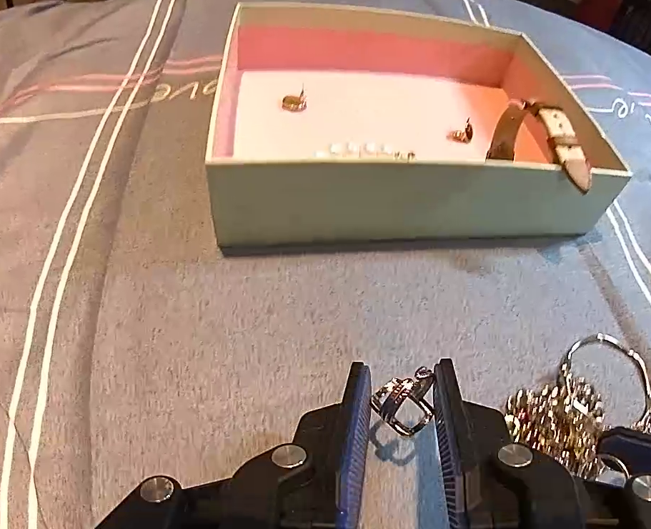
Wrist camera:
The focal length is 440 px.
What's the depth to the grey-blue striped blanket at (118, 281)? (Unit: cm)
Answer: 17.5 cm.
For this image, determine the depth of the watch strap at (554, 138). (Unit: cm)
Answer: 17.2 cm.
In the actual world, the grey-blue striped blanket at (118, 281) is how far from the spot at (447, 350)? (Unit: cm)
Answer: 14.0 cm.
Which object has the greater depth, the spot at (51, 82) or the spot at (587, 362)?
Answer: The spot at (51, 82).
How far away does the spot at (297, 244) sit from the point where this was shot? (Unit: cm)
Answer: 19.3 cm.
